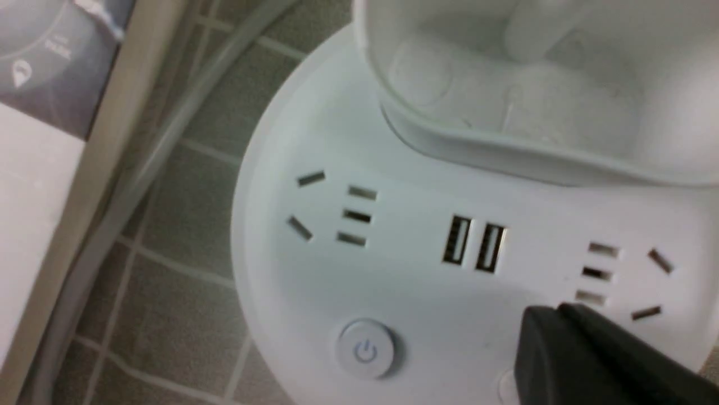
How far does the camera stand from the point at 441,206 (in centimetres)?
13.7

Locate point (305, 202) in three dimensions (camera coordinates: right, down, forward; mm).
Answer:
(-15, -2, 140)

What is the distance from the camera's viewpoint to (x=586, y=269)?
135 mm

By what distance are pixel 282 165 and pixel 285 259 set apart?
0.03m

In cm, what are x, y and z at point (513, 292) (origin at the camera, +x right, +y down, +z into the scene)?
(4.1, 2.3, 13.7)

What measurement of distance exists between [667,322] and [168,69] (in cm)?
16.1

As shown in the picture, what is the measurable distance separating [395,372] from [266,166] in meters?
0.07

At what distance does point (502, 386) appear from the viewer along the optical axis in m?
0.14

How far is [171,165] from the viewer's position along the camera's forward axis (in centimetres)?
17.1

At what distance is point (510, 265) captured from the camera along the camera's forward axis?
13.7 cm

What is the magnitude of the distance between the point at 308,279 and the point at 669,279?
95mm

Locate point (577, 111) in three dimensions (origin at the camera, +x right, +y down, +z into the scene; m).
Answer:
(0.058, -0.026, 0.136)

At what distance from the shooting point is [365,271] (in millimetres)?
140

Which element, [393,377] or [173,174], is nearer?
[393,377]

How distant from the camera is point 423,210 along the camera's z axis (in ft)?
0.45

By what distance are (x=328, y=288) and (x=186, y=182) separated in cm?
6.5

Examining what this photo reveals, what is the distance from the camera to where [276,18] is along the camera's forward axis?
0.16 m

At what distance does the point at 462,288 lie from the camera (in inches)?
5.43

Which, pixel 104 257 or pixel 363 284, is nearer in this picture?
pixel 363 284

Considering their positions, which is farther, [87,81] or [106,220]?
[106,220]

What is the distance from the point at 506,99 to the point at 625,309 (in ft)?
0.21
